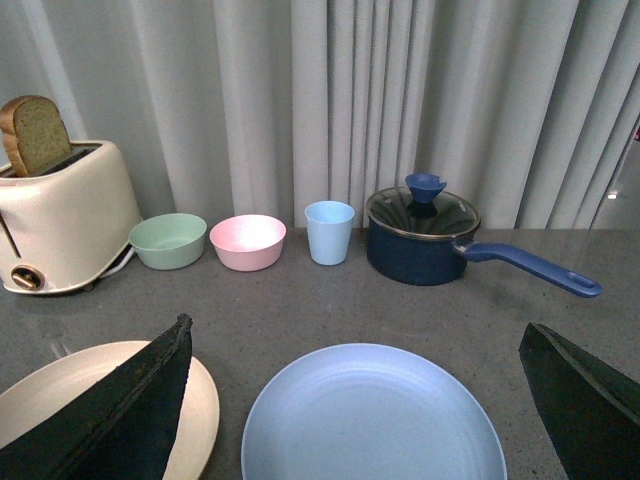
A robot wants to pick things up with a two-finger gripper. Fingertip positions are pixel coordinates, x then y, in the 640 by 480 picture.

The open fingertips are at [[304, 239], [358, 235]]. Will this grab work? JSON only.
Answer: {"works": true}

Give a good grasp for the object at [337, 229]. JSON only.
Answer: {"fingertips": [[301, 237], [356, 238]]}

